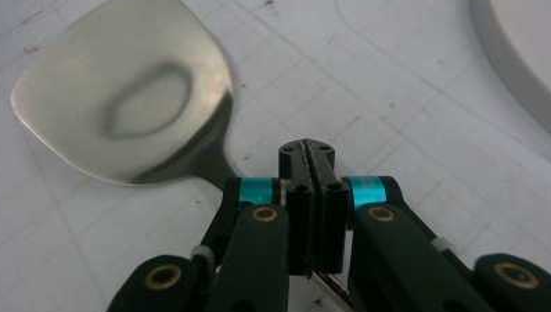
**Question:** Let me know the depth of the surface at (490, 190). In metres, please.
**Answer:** The camera is 0.107 m from the surface at (490, 190).

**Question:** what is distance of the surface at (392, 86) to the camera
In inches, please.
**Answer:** It's about 5.0 in away.

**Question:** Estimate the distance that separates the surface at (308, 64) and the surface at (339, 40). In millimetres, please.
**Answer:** About 20 mm apart.

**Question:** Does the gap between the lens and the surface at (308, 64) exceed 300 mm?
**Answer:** No.

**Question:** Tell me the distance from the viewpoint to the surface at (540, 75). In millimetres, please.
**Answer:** The camera is 109 mm from the surface at (540, 75).

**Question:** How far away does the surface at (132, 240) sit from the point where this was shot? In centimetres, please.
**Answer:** About 11.7 cm.

